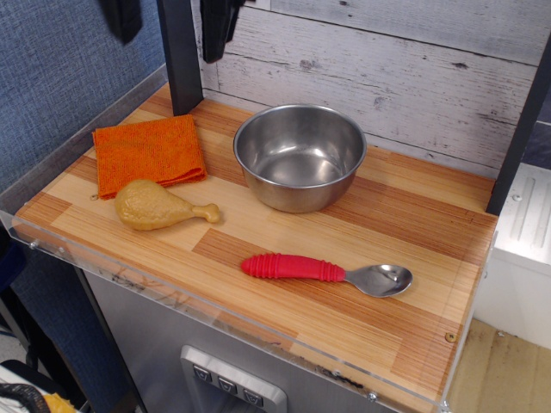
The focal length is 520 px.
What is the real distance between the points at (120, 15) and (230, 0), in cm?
6.7
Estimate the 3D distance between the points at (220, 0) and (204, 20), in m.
0.017
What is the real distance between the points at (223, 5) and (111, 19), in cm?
7.1
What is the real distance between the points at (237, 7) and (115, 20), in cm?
6.9
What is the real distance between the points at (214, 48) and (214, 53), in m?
0.004
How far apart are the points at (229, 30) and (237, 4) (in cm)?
3.1
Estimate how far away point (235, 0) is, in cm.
27.8
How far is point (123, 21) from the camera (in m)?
0.299
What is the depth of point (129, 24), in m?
0.308
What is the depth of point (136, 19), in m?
0.315
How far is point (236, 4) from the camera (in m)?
0.287
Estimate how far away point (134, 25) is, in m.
0.315
